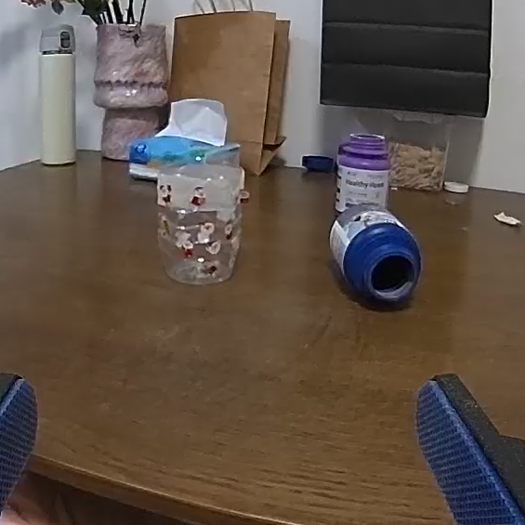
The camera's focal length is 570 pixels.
The distance between the lens and the brown paper bag at column 227, row 54 is ninety-one centimetres.
As far as I can tell, the blue bottle at column 376, row 255 is forty-one centimetres from the camera.
Side to side, the width of the blue bottle at column 376, row 255 is about six centimetres.
